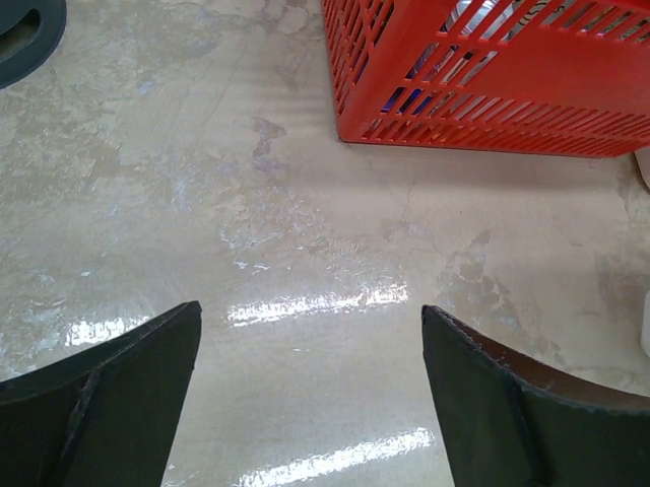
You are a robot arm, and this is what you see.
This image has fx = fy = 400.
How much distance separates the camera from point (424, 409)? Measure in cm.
~34.8 centimetres
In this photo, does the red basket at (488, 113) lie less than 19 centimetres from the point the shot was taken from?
no
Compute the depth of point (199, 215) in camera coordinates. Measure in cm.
~33.2 centimetres
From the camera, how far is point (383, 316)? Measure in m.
~0.359 metres
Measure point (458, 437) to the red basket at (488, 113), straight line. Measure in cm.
~30.8 centimetres
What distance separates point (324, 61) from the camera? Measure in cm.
~41.4 centimetres
